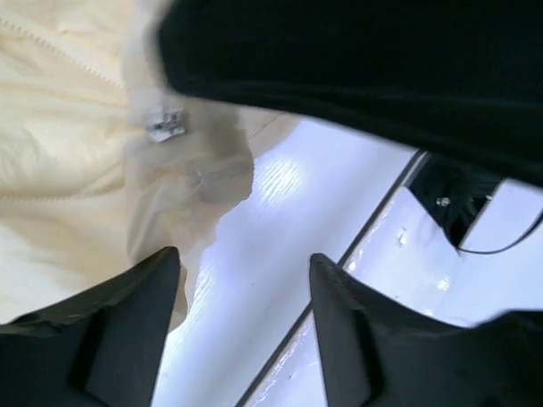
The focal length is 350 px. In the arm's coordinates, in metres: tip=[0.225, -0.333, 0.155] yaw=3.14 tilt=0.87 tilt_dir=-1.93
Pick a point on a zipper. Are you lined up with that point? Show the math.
Zipper: pixel (39, 33)
Where the gripper would land, going straight down: (181, 224)
Offset right in the image ≈ -0.091 m
Offset up in the image ≈ 0.126 m
Image right, in the arm's axes = (cos(yaw), sin(yaw)) = (cos(3.14), sin(3.14)) = (-1.000, 0.002)
Image up, in the arm's axes = (-sin(yaw), cos(yaw)) = (-0.002, -1.000)
Move = offset right × image right + offset up × image up = -0.091 × (-1.000, 0.002) + 0.126 × (-0.002, -1.000) = (0.091, -0.126) m
Target = tip + move = (0.225, -0.333) + (0.091, -0.126) = (0.316, -0.459) m
Distance to move = √(0.091² + (-0.126)²) = 0.155 m
Lined up (within 0.02 m)? 0.155 ≥ 0.02, so no
